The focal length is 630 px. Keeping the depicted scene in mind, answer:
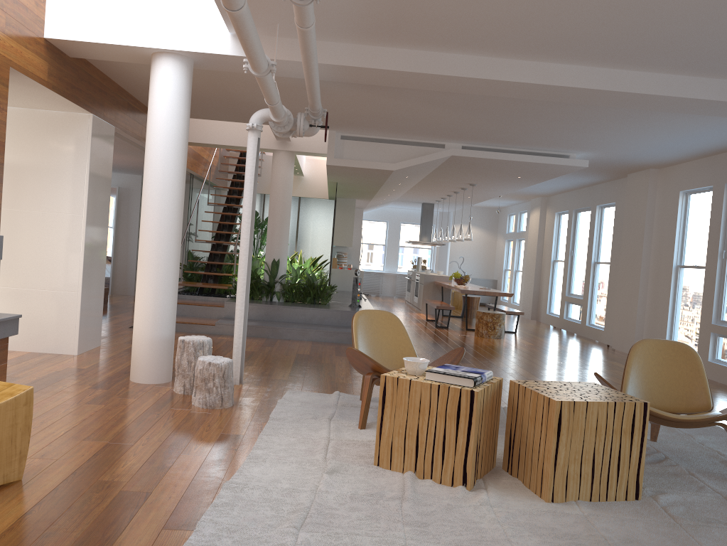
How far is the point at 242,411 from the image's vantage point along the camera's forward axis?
4.43 metres

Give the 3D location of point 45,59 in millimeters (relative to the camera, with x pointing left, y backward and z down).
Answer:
(2461, -4881, -1655)

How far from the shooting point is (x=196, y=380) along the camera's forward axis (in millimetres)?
4478

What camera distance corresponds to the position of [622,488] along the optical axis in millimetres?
3240

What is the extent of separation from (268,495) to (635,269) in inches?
307

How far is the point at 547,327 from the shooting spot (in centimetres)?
1244

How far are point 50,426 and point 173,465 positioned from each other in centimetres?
101

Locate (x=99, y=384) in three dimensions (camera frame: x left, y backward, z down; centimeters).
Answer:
(204, -486, 86)

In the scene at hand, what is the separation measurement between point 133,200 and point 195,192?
203 cm

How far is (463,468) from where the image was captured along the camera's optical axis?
323cm

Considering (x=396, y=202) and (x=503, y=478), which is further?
(x=396, y=202)

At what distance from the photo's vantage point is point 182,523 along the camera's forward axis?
260 centimetres

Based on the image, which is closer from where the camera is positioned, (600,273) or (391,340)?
(391,340)

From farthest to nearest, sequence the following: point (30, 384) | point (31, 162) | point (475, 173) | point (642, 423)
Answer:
1. point (475, 173)
2. point (31, 162)
3. point (30, 384)
4. point (642, 423)

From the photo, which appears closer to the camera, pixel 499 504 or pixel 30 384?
pixel 499 504

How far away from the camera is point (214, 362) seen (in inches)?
174

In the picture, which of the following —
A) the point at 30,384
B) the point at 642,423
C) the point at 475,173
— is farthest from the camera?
the point at 475,173

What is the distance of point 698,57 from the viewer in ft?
15.2

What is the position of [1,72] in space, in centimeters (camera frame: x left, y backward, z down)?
(245, -427, -136)

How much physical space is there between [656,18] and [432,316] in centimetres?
931

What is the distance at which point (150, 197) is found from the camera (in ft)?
16.4

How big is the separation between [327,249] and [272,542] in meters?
11.2

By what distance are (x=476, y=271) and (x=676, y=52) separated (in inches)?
522
